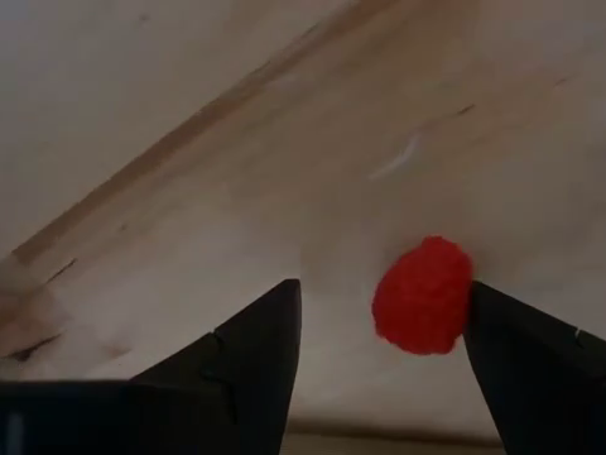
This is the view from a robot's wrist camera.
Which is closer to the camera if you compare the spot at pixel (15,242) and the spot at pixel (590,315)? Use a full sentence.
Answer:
Between the spot at pixel (590,315) and the spot at pixel (15,242), the nearer to the camera turns out to be the spot at pixel (590,315).
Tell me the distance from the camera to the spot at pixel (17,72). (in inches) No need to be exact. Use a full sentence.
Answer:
The z-distance from the camera to the spot at pixel (17,72) is 4 in.
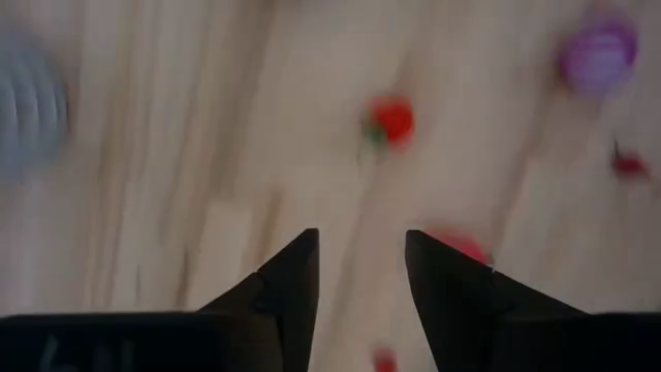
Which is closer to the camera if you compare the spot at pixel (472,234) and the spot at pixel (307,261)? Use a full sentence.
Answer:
Between the spot at pixel (307,261) and the spot at pixel (472,234), the nearer to the camera turns out to be the spot at pixel (307,261).
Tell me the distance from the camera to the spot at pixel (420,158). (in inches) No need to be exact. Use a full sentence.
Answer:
The z-distance from the camera to the spot at pixel (420,158) is 12 in.
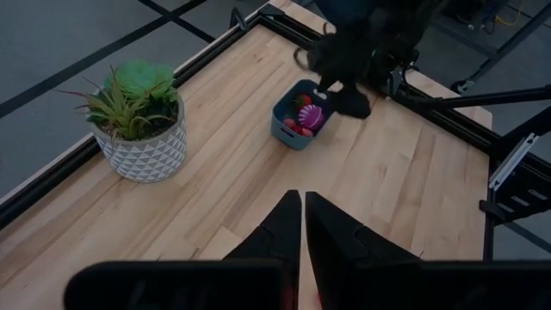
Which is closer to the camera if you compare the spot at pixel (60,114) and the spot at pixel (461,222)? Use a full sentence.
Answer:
Between the spot at pixel (461,222) and the spot at pixel (60,114), the nearer to the camera turns out to be the spot at pixel (461,222).
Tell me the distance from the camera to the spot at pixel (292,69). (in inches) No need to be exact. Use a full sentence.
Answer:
The z-distance from the camera to the spot at pixel (292,69) is 29 in.
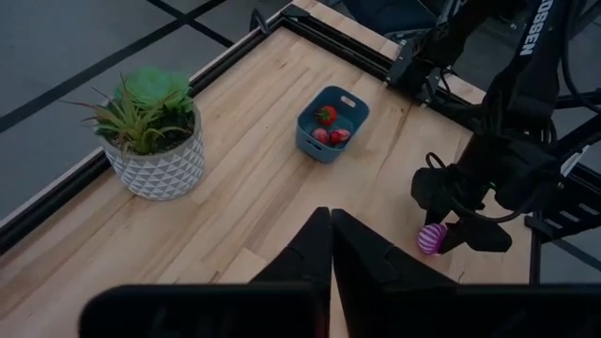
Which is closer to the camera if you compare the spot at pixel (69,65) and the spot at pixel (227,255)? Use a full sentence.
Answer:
Between the spot at pixel (227,255) and the spot at pixel (69,65), the nearer to the camera turns out to be the spot at pixel (227,255).
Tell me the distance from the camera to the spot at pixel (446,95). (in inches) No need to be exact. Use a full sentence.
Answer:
The z-distance from the camera to the spot at pixel (446,95) is 31 in.
